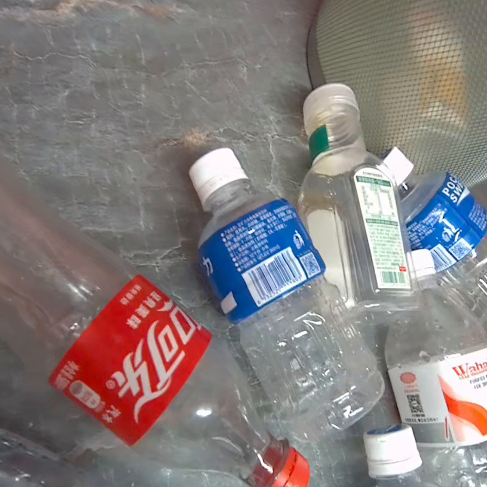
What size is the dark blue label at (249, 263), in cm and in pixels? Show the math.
Physical span: about 5.9 cm
Endpoints: (211, 286), (306, 231)
Span in pixels = sqrt((306 - 211)^2 + (286 - 231)^2) = 110 px
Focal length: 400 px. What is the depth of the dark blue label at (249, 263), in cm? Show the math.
Distance from the camera = focal length * physical span / span in pixels = 400 * 5.9 / 110 = 21.5 cm
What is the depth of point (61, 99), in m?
0.249
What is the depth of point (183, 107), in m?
0.286
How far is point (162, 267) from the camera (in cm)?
24.8
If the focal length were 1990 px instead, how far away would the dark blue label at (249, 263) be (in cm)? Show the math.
Distance from the camera = focal length * physical span / span in pixels = 1990 * 5.9 / 110 = 106.7 cm
